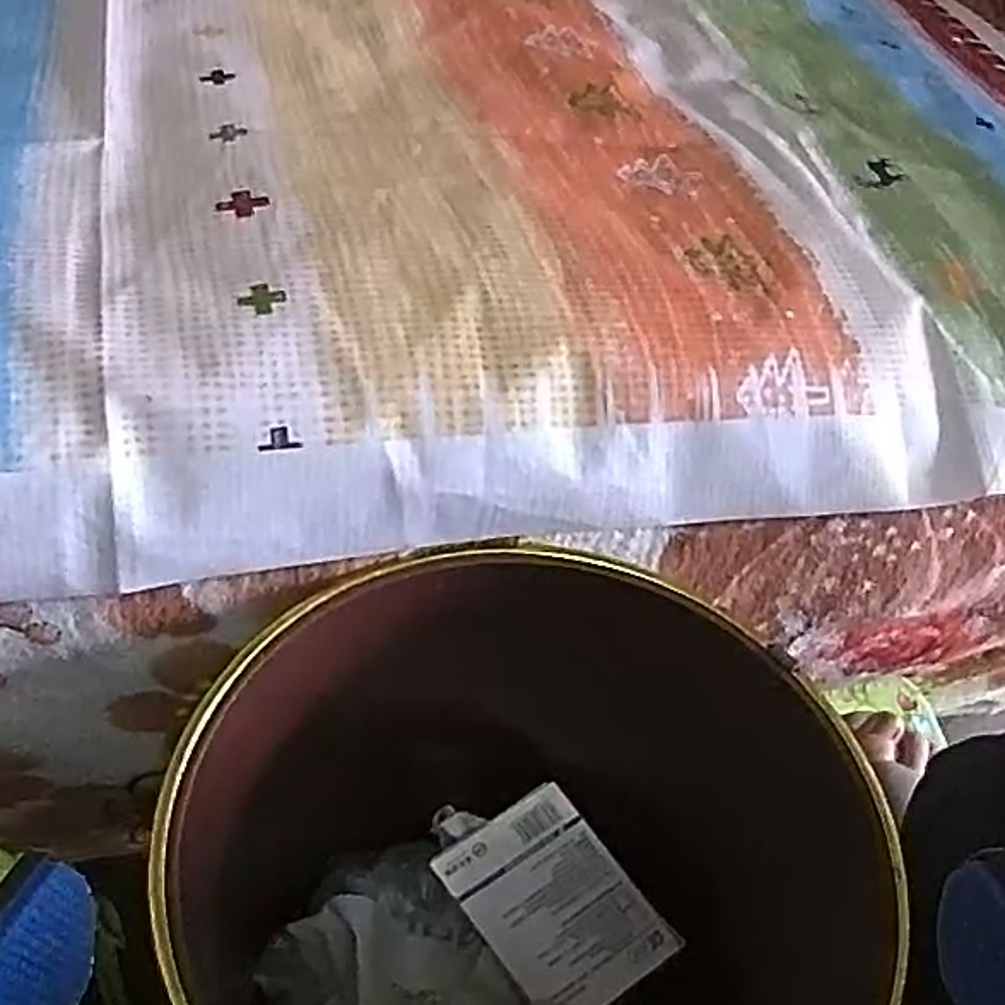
The side of the image the striped cloth located at x=154, y=166 must move toward to reach the white printed label is the right.
Vertical direction in the photo, the striped cloth located at x=154, y=166 to the white printed label: down.
